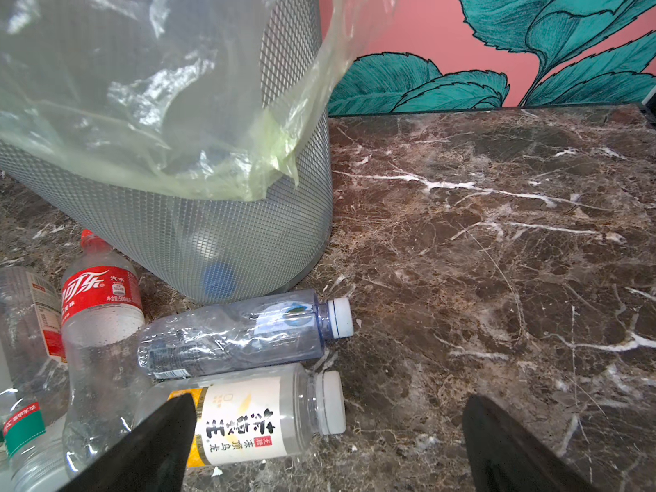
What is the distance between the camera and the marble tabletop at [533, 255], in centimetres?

28.6

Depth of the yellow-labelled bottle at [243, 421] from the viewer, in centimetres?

18.3

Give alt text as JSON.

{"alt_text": "Plastic bottles lying on brown marble next to a lined mesh bin, with dark gripper fingers at the bottom edge"}

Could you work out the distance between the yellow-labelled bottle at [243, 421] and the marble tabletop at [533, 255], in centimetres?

30.5

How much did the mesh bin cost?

The photo can't tell me what the bin cost.

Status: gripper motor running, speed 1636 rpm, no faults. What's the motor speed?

1636 rpm

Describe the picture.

Several clear plastic bottles lie on a brown marble surface beside a mesh bin lined with a translucent bag, with a pink panel of teal leaves behind.

